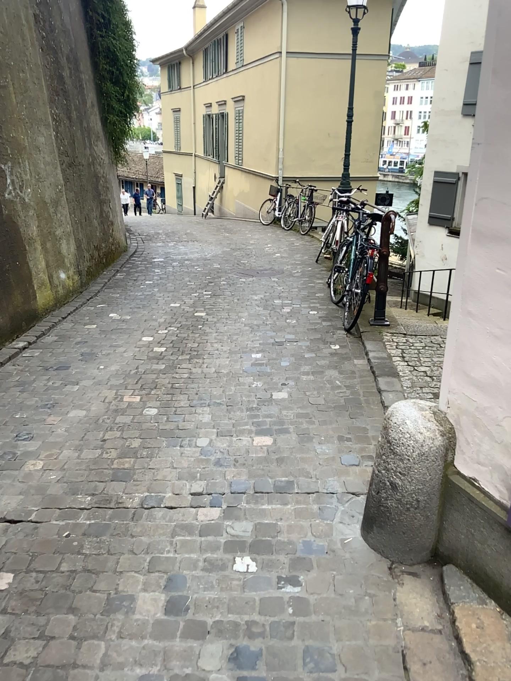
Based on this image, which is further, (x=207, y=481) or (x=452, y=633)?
(x=207, y=481)

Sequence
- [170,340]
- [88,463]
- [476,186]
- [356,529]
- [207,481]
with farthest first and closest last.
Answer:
[170,340] → [88,463] → [207,481] → [356,529] → [476,186]

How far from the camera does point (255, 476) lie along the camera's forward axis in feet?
8.61

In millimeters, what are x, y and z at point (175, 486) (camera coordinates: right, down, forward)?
(-356, 696, 2553)

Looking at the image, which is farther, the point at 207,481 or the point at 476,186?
the point at 207,481

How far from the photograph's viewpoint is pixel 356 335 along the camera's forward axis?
466 cm

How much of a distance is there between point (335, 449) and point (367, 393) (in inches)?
30.3

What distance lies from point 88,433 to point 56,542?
3.08 ft

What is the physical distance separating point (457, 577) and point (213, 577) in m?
0.86

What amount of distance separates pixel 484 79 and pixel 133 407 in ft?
8.37

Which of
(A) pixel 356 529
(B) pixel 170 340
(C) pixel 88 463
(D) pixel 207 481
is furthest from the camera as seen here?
(B) pixel 170 340

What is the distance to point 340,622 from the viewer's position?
1.80 meters

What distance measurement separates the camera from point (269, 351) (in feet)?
14.4

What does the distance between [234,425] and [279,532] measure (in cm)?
97

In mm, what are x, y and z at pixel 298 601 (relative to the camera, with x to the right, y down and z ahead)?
(146, 896, 1887)

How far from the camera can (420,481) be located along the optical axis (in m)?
1.97

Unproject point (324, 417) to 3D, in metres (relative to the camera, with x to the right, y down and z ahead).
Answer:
(0.40, 0.48, 3.20)

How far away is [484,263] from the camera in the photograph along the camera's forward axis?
1710 millimetres

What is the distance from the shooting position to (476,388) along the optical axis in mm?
1833

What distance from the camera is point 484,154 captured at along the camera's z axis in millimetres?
1652

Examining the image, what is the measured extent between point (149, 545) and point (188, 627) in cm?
44

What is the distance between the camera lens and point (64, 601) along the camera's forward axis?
6.24 ft

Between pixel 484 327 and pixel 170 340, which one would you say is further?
pixel 170 340
